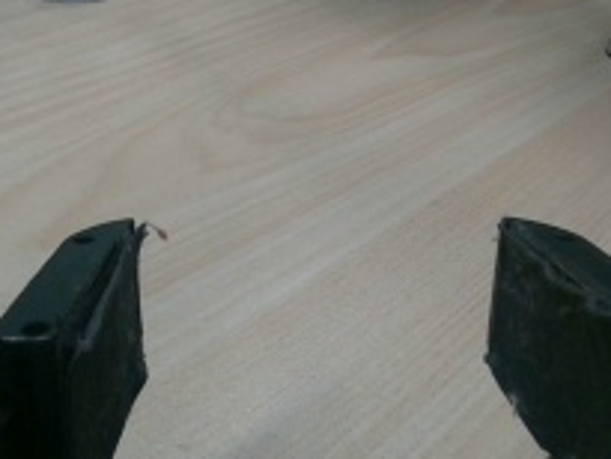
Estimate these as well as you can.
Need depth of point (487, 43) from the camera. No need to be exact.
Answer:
The camera is 29 centimetres from point (487, 43).
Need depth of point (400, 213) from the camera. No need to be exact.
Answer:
The camera is 21 centimetres from point (400, 213).
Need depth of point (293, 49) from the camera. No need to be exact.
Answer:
The camera is 26 centimetres from point (293, 49).
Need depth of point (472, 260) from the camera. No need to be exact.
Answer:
The camera is 20 centimetres from point (472, 260).
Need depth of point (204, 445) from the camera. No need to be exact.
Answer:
The camera is 14 centimetres from point (204, 445).
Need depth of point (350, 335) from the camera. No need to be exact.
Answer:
The camera is 17 centimetres from point (350, 335).
